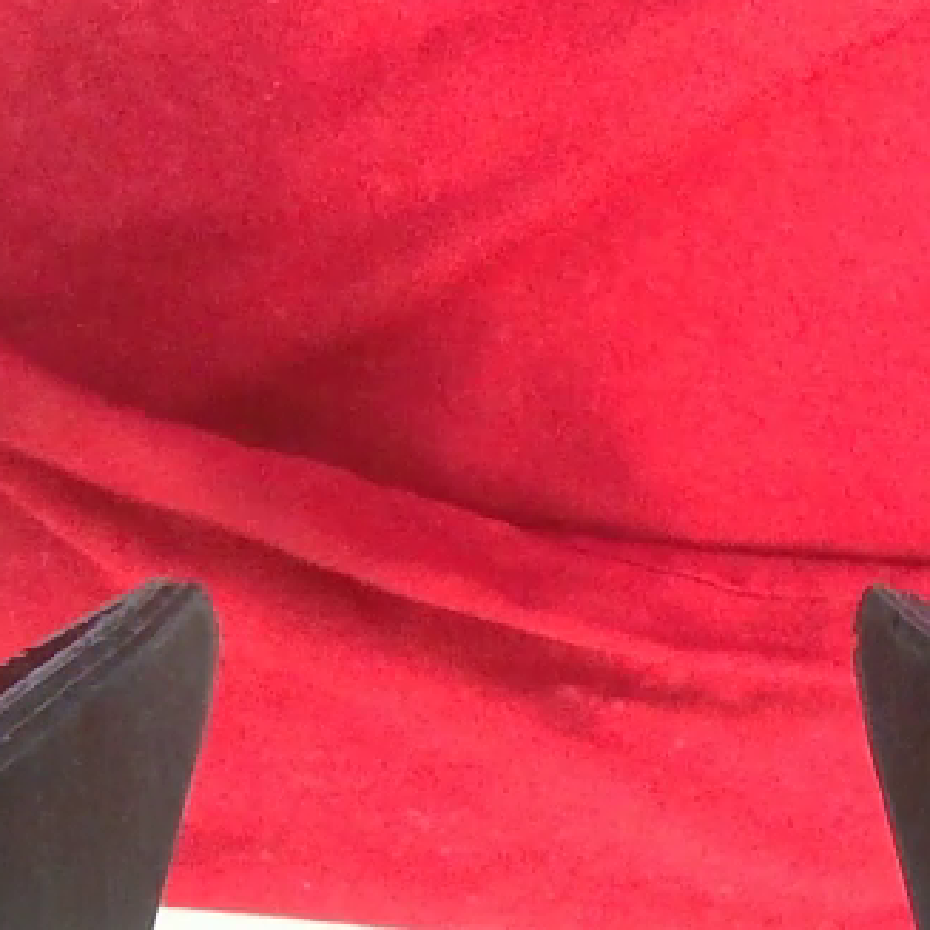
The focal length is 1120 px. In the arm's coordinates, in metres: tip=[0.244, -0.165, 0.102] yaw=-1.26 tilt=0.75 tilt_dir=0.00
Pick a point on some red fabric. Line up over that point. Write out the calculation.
Red fabric: at (550, 240)
Where the gripper would land: (425, 505)
Error right in the picture ≈ 0.027 m
Error up in the picture ≈ 0.053 m
Picture right, in the arm's axes = (cos(yaw), sin(yaw)) = (cos(-1.26), sin(-1.26)) = (0.306, -0.952)
Picture up, in the arm's axes = (-sin(yaw), cos(yaw)) = (0.952, 0.306)
Move = error right × picture right + error up × picture up = 0.027 × (0.306, -0.952) + 0.053 × (0.952, 0.306) = (0.059, -0.009) m
Target = tip + move = (0.244, -0.165) + (0.059, -0.009) = (0.303, -0.174) m
Distance to move = √(0.059² + (-0.009)²) = 0.060 m
Already lined up (within 0.02 m)? 0.060 ≥ 0.02, so no
